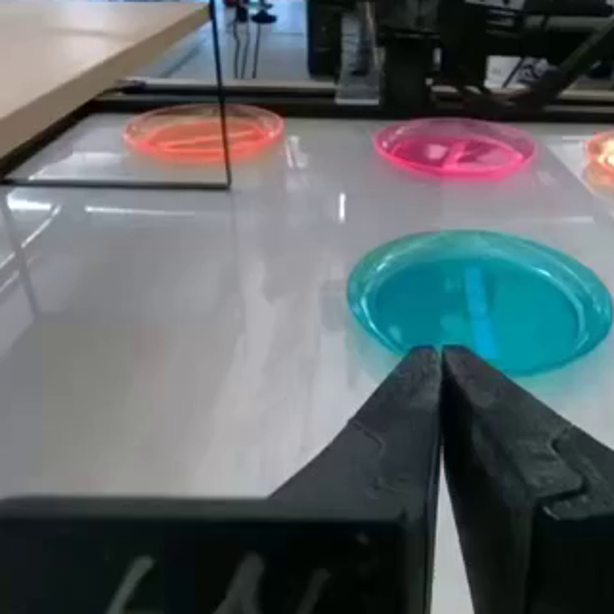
Q: Sideways, where's the blue plate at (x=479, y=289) compared to the fingertips? Tell me briefly.
A: 51 millimetres to the right or so.
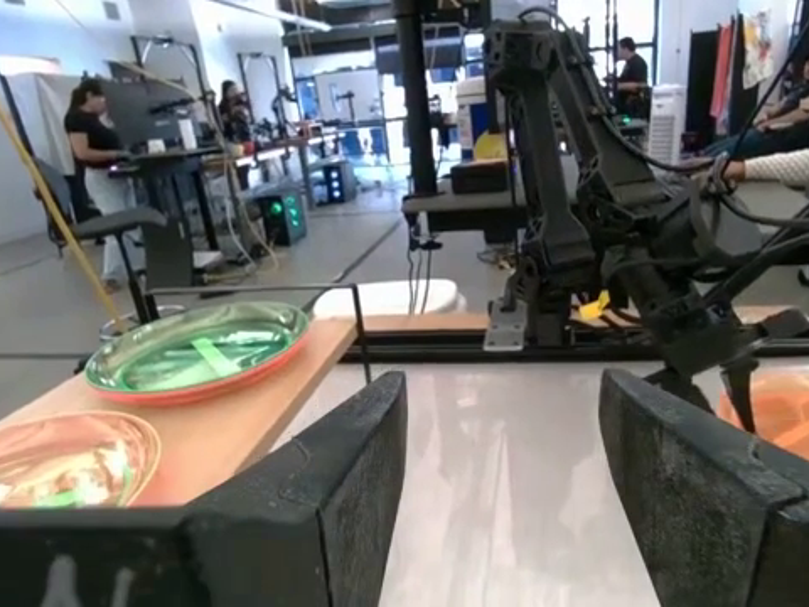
Q: Sideways, where's the orange plate at (x=69, y=461) compared to the fingertips? Tell me briefly.
A: 237 millimetres to the left or so.
